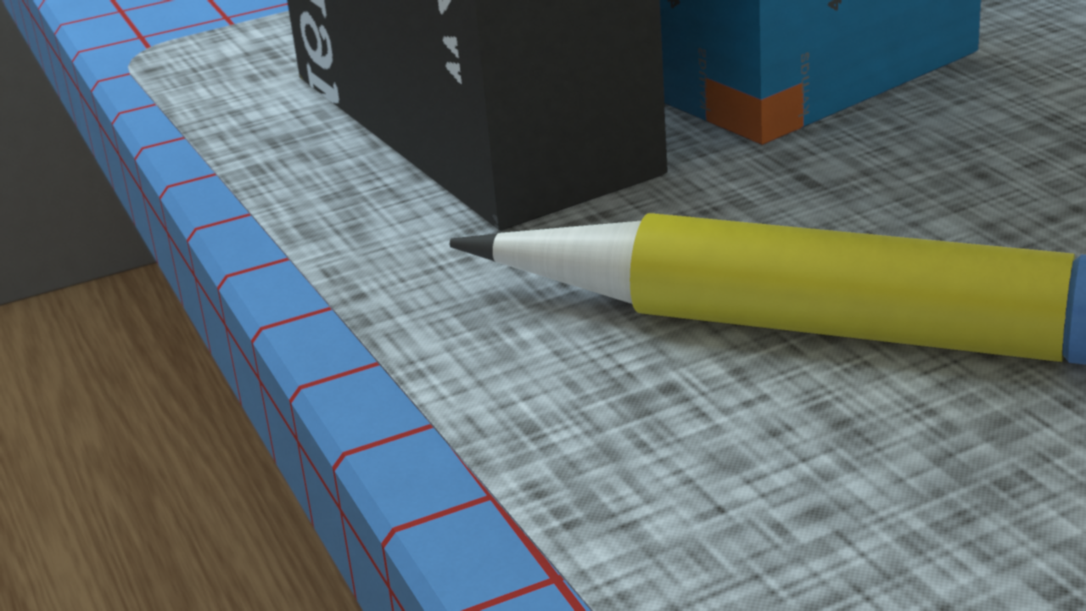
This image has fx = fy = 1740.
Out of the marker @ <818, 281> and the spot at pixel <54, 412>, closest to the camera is the marker @ <818, 281>.
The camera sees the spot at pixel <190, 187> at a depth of 13.7 in.
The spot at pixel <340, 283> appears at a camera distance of 12.2 in.
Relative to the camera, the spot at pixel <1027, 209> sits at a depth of 12.3 in.
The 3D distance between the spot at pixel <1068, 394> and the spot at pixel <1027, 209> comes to 2.4 in.
